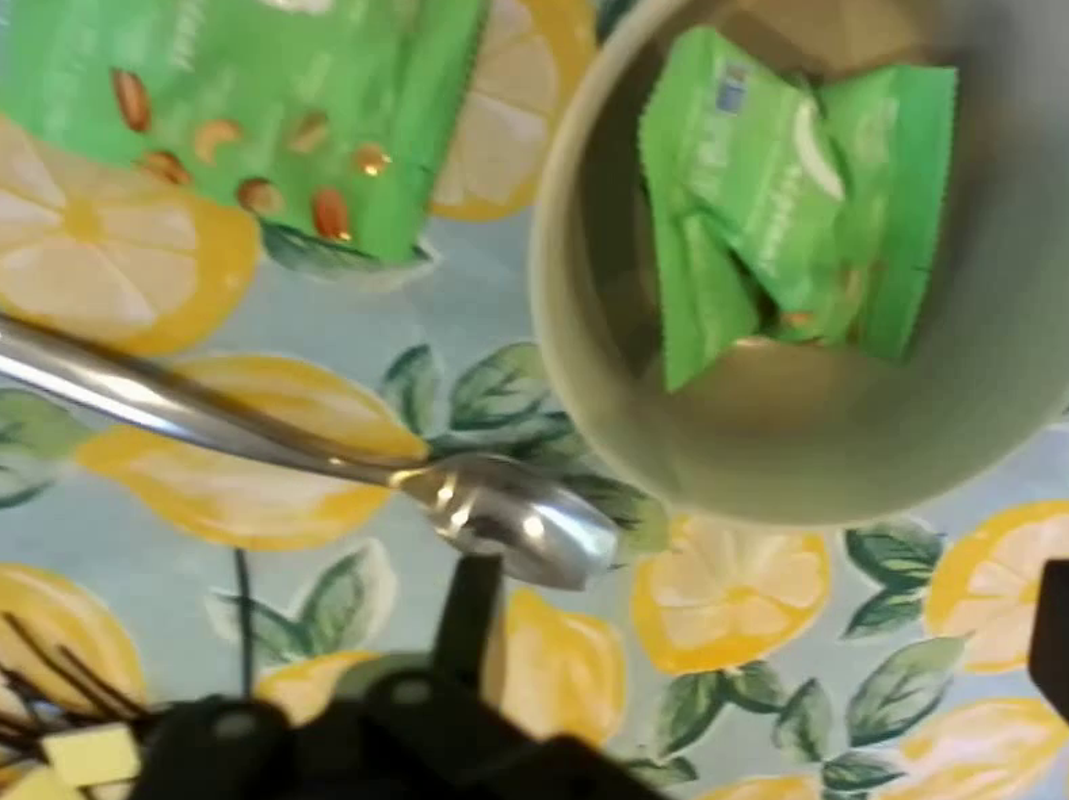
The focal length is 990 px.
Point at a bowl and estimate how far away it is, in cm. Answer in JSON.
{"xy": [810, 437], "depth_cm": 27.6}
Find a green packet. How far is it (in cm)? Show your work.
Position in the image: (275, 95)
Opposite edges: (21, 125), (453, 125)
Span in pixels = 453 - 21 = 432 px
True span ≈ 10.1 cm
Depth = focal length · true span / span in pixels = 990 · 10.1 / 432 = 23.1 cm
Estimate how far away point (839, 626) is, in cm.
36.1
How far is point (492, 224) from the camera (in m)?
0.269
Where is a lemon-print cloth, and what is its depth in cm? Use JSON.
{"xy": [786, 663], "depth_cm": 36.6}
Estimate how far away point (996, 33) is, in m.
0.238
